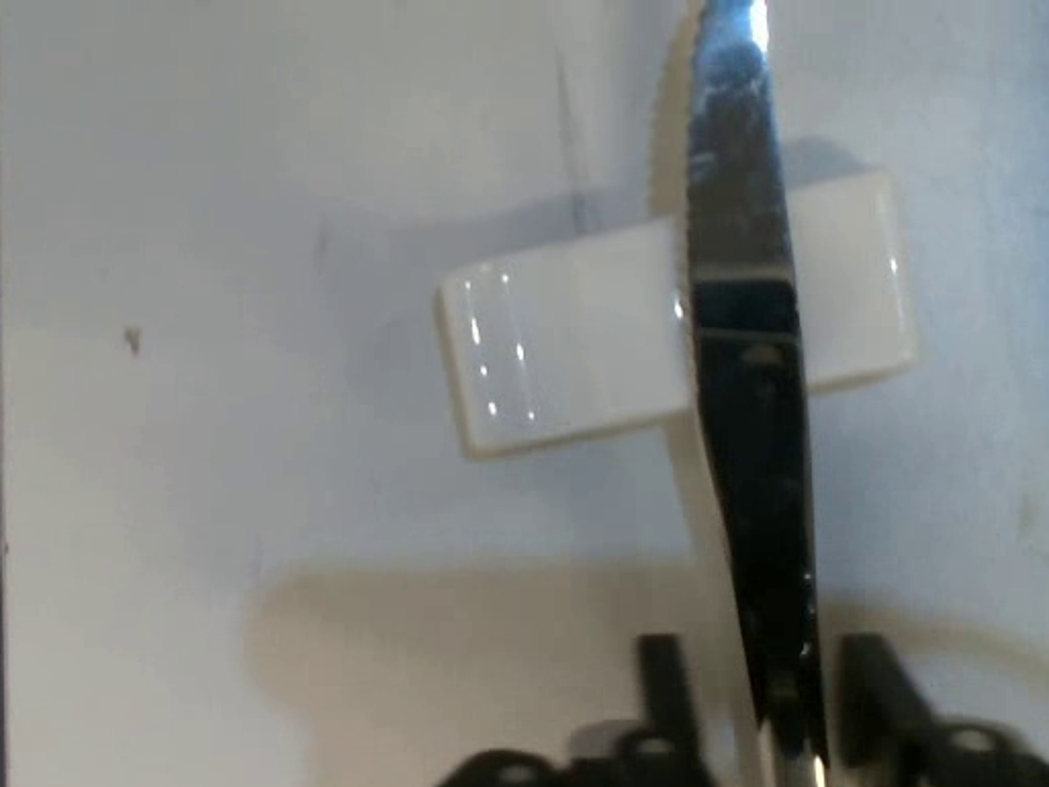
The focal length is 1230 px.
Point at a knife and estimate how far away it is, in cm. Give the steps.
Pixel: (739, 244)
Endpoints: (707, 453), (805, 446)
Apparent size = √((805 - 707)² + (453 - 446)²) = 98 px
Physical size ≈ 1.5 cm
Distance from the camera = focal length × physical size / apparent size = 1230 × 1.5 / 98 = 18.8 cm
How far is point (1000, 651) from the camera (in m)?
0.201
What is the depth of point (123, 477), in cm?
22.3
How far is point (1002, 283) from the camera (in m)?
0.199
